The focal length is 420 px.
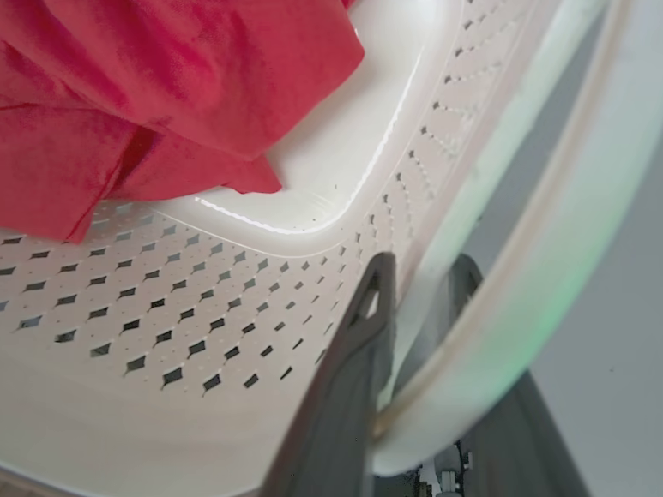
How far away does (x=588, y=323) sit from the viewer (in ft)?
1.169

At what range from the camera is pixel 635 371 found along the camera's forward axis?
358 mm

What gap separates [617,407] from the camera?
1.199 feet

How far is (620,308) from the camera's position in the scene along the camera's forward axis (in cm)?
35.1
